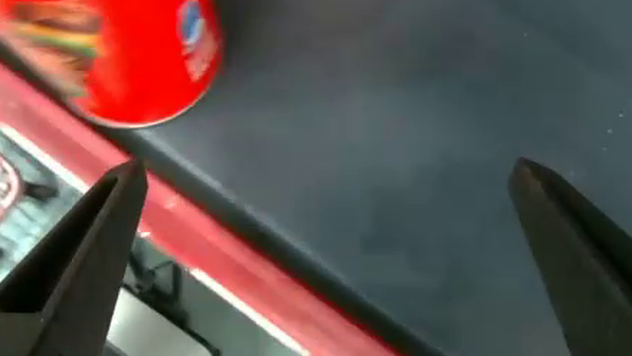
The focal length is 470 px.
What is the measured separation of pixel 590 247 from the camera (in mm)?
95

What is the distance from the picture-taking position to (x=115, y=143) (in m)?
0.182

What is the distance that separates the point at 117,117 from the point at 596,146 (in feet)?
0.623

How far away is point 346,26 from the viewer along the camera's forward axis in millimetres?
203

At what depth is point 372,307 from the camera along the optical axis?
172mm

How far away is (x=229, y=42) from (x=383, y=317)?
12.4 cm

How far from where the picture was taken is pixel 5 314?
0.072 meters

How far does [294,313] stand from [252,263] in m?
0.024

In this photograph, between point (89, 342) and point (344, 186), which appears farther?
point (344, 186)

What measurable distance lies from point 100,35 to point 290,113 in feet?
0.268

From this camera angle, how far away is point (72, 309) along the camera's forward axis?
7.9 cm

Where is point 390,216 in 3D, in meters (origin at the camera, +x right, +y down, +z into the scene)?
(0.028, 0.015, 0.182)

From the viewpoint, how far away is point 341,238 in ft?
0.582

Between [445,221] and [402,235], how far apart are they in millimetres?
18

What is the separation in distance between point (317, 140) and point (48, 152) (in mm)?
110

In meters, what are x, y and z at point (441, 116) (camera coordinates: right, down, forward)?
(0.050, -0.025, 0.196)

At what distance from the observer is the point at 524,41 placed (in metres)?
0.210

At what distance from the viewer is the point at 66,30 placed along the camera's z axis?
4.64 inches

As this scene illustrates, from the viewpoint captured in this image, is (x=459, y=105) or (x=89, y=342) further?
(x=459, y=105)

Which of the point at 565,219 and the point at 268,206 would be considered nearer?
the point at 565,219

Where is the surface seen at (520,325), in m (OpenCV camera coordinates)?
(0.074, 0.054, 0.176)
